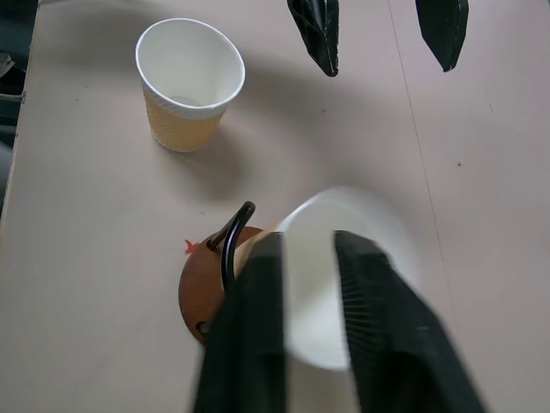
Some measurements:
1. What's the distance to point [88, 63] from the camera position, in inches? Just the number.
11.6
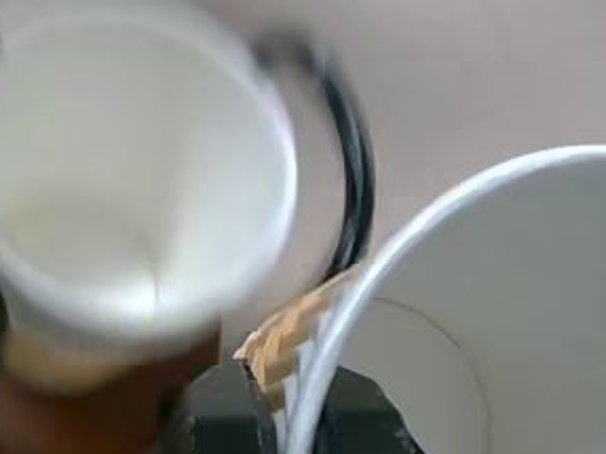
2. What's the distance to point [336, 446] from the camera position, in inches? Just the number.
2.7
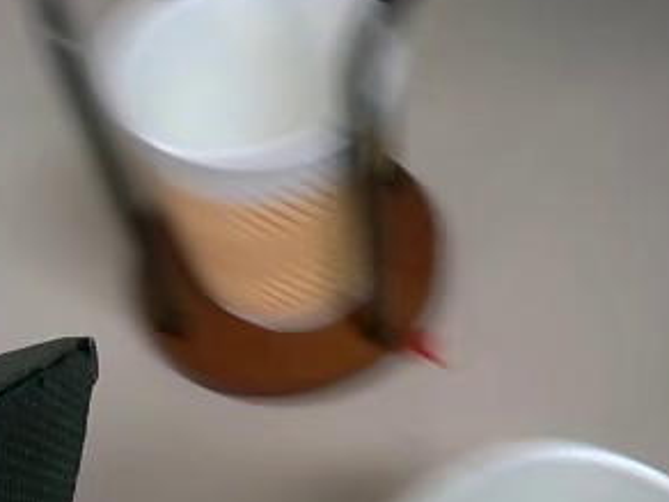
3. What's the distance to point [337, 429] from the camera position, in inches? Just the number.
10.1
